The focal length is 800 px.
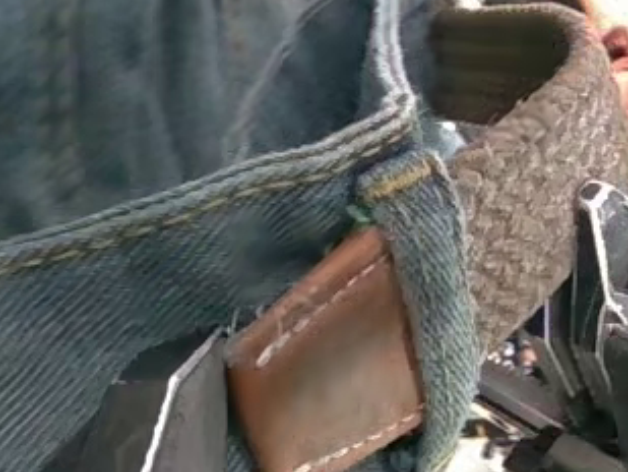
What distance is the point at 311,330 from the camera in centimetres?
10.1

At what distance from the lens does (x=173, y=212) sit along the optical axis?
3.99 inches

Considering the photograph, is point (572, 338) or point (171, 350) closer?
point (171, 350)

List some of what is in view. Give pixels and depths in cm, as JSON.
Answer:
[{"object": "belt", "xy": [324, 391], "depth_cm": 10.5}]

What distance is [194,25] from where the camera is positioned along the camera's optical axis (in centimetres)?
17.4

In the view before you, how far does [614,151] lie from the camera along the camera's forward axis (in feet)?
0.441

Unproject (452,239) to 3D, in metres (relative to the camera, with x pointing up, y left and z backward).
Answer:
(0.000, -0.018, -0.107)

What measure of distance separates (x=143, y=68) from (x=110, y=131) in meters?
0.016

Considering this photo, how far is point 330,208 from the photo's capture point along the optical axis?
106mm

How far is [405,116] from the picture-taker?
110mm

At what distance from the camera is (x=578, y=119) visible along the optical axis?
126 millimetres

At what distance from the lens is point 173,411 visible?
0.076m

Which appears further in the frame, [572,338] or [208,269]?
[572,338]

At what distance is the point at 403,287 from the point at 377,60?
1.63 inches

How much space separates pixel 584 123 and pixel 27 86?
0.086 metres

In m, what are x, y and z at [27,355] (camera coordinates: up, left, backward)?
(-0.014, 0.034, -0.098)

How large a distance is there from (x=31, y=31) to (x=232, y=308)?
5.5 centimetres
